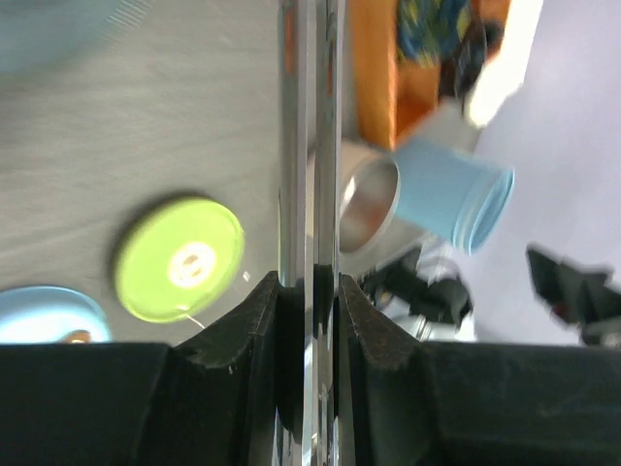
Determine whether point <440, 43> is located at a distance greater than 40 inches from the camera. no
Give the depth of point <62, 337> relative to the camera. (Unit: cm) approx. 25.5 centimetres
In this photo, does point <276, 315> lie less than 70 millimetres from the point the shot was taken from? no
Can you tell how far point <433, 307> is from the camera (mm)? approx. 630 millimetres
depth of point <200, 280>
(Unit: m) approx. 0.344 metres
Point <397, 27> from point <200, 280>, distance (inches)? approx. 11.2 inches
